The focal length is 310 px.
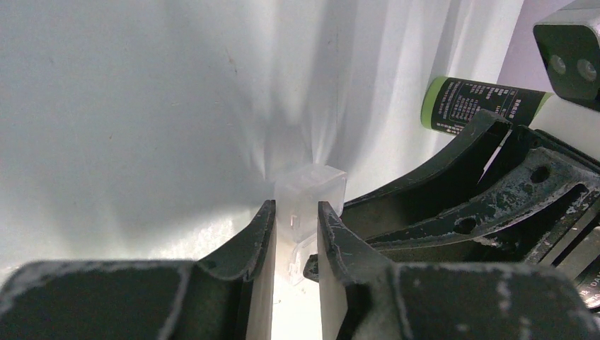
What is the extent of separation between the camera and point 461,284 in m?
0.033

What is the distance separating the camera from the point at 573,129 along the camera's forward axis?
138 mm

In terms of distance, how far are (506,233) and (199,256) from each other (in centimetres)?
12.9

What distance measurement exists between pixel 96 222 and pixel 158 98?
4.4 centimetres

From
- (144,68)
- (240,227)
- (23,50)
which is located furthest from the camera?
(240,227)

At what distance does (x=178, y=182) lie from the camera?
112 mm

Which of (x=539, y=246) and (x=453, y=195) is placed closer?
(x=539, y=246)

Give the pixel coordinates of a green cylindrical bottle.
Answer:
(485, 107)

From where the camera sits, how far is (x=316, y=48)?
145mm

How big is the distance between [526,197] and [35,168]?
0.159m

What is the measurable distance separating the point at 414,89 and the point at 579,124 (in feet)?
0.415

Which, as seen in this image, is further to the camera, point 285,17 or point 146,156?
point 285,17

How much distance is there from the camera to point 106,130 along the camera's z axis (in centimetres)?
8.8

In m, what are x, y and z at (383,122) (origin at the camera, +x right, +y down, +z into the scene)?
(0.061, -0.035, 0.226)

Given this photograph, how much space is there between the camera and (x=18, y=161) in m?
0.076

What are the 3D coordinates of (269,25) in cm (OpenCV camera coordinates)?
(-1.3, -5.7, 11.9)

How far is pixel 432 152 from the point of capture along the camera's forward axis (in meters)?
0.350

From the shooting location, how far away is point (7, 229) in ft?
0.257
